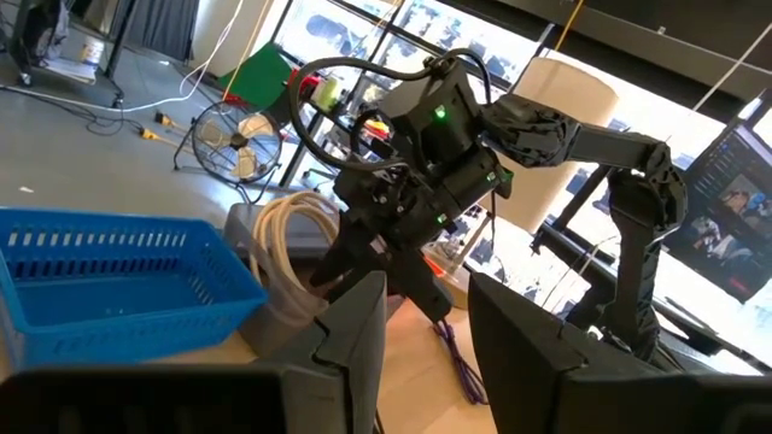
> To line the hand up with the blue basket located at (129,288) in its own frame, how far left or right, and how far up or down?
left by 0.224 meters and down by 0.105 meters
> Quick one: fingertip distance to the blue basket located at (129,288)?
0.306 meters
